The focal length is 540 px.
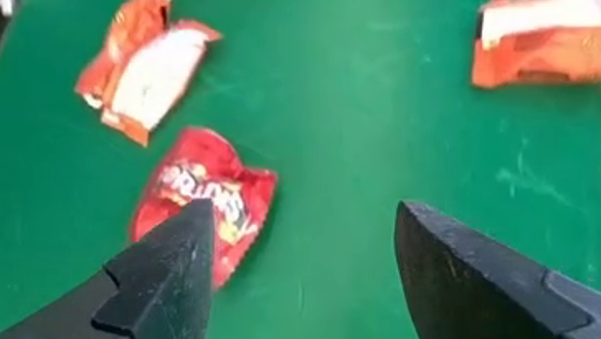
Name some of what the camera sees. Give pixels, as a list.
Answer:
- small red packet [202,199]

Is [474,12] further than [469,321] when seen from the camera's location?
Yes

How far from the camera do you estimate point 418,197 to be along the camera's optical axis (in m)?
0.264

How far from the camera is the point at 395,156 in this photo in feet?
0.897

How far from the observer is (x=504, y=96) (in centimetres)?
27.8

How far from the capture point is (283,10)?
12.52 inches

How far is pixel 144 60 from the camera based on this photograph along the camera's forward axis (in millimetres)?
291

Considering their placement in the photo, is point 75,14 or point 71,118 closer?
point 71,118

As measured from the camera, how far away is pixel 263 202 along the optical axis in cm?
26.0

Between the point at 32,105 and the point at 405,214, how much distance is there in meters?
0.285

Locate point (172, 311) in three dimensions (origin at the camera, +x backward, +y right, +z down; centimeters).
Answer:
(-7.4, -1.8, 1.9)

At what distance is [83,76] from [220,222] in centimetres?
12.9

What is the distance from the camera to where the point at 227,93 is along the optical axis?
301mm

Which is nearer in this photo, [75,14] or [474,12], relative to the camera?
[474,12]

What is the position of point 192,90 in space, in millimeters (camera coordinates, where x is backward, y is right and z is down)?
(-305, -62, -46)

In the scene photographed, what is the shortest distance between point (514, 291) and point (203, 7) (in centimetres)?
29.5

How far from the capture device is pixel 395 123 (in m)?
0.280

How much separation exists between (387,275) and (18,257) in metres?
0.191
